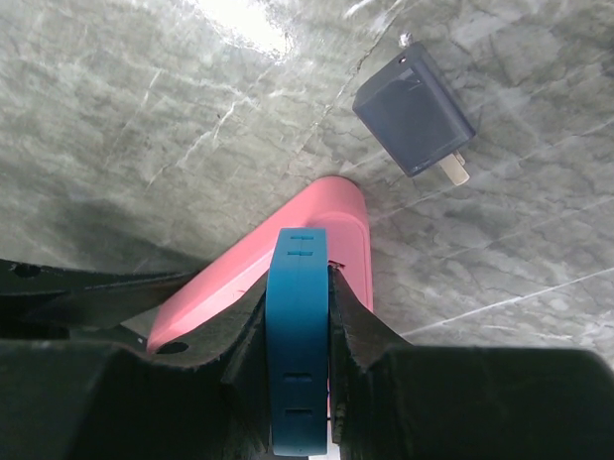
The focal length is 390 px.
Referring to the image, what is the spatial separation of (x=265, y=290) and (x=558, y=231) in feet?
0.45

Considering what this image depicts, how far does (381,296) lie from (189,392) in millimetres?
185

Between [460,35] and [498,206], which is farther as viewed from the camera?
[498,206]

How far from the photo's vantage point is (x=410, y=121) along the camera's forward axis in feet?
0.42

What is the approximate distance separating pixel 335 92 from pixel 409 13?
0.04m

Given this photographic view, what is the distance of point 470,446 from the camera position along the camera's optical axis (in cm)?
2.9

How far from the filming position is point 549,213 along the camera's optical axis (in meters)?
0.17

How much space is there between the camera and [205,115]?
172 millimetres

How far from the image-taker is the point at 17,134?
0.20m

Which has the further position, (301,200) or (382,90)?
(301,200)

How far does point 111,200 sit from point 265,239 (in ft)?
0.32

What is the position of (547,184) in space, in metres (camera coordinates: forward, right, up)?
(0.159, 0.100, 0.019)

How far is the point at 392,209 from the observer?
18.1 cm

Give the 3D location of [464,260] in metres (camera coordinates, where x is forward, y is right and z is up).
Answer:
(0.189, 0.077, -0.015)

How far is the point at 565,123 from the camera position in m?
0.14

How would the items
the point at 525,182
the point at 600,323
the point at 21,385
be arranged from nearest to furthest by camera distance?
the point at 21,385 → the point at 525,182 → the point at 600,323

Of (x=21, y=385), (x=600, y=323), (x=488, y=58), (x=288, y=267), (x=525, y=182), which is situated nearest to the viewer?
(x=21, y=385)

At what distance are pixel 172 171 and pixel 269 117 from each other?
0.06m

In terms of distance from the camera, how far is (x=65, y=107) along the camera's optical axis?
0.601 feet

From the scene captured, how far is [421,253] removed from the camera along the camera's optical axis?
0.19m

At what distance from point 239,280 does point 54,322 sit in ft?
0.35

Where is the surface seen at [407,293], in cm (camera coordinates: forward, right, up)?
(20.9, 5.4, -3.4)

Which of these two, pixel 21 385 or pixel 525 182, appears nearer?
pixel 21 385
